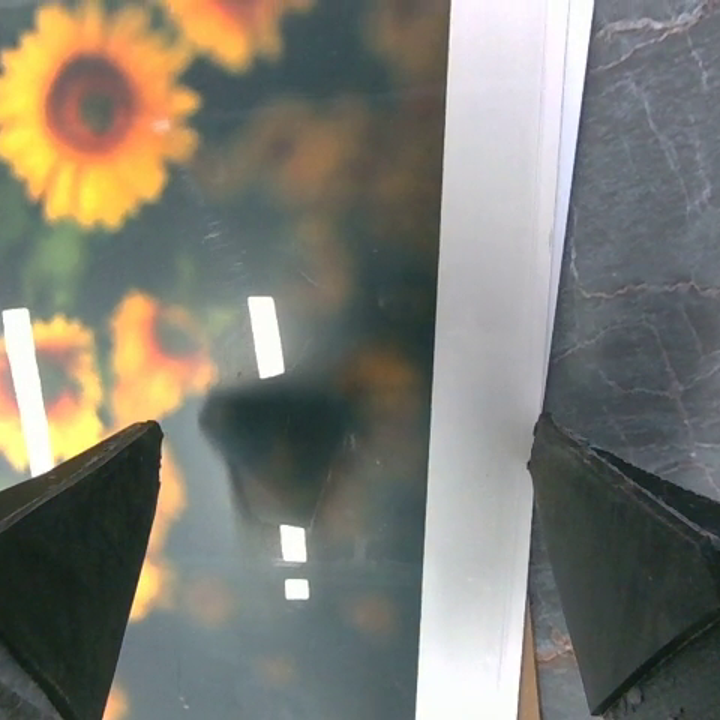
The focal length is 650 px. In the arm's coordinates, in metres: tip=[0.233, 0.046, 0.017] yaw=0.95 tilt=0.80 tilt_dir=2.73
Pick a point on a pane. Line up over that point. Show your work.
Pane: pixel (77, 210)
Going straight down, the gripper lands at: (353, 426)
Gap right in the picture ≈ -0.072 m
Gap up in the picture ≈ 0.054 m
Picture right, in the arm's axes = (cos(yaw), sin(yaw)) = (cos(0.95), sin(0.95)) = (0.582, 0.813)
Picture up, in the arm's axes = (-sin(yaw), cos(yaw)) = (-0.813, 0.582)
Move = gap right * picture right + gap up * picture up = -0.072 * (0.582, 0.813) + 0.054 * (-0.813, 0.582) = (-0.086, -0.027) m
Target = tip + move = (0.233, 0.046) + (-0.086, -0.027) = (0.147, 0.019) m
Length of the move = sqrt((-0.086)^2 + (-0.027)^2) = 0.090 m
Lined up to begin with (within 0.02 m)? 0.090 >= 0.02, so no
